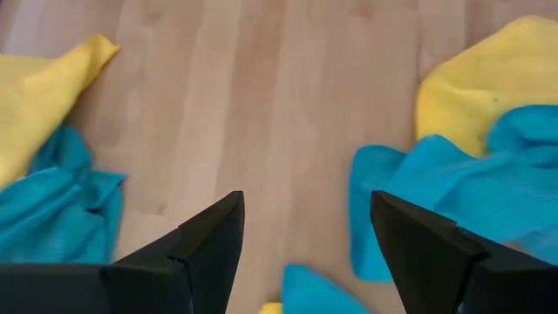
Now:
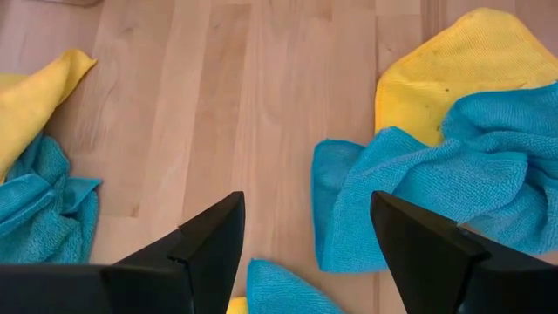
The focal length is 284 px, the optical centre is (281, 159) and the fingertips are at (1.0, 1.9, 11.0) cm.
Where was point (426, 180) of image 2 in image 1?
[476, 194]
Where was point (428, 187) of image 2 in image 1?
[479, 201]
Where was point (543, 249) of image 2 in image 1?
out of view
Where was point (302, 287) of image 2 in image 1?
[338, 294]
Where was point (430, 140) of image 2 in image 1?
[475, 151]
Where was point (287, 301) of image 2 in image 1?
[322, 308]
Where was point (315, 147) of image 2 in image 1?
[354, 152]
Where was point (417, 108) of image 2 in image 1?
[462, 117]
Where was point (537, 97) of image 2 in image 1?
out of view
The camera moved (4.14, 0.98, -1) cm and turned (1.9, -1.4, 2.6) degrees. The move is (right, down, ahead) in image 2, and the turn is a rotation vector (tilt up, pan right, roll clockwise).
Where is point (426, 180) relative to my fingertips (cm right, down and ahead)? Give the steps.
Match in image 1: (476, 194)
Lens distortion: small
Without the rotation = (476, 194) rotated by (-1.9, 1.4, -2.6) degrees = (489, 195)
Parallax in x = 489 - 426 = 63 px
Pixels from centre = 489 - 281 = 208 px
Depth = (focal length * move right - pixels from centre * move ahead) / parallax = (284 * 4.14 - 208 * (-1)) / 63 = (1175.76 - (-208)) / 63 = 1383.76 / 63 = 22.0 cm
Right of the camera ~ 11.4 cm
Down from the camera ~ 1.7 cm
From the fingertips = (right, down, depth) - fingertips = (11.4, 1.7, 22.0) - (1.0, 1.9, 11.0) = (10.4, -0.2, 11.0) cm
Between the fingers? no
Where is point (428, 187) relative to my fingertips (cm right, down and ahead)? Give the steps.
Match in image 1: (479, 201)
Lens distortion: small
Without the rotation = (479, 201) rotated by (-1.9, 1.4, -2.6) degrees = (492, 202)
Parallax in x = 492 - 428 = 64 px
Pixels from centre = 492 - 281 = 211 px
Depth = (focal length * move right - pixels from centre * move ahead) / parallax = (284 * 4.14 - 211 * (-1)) / 64 = (1175.76 - (-211)) / 64 = 1386.76 / 64 = 21.7 cm
Right of the camera ~ 11.4 cm
Down from the camera ~ 2.2 cm
From the fingertips = (right, down, depth) - fingertips = (11.4, 2.2, 21.7) - (1.0, 1.9, 11.0) = (10.4, 0.3, 10.7) cm
Between the fingers? no
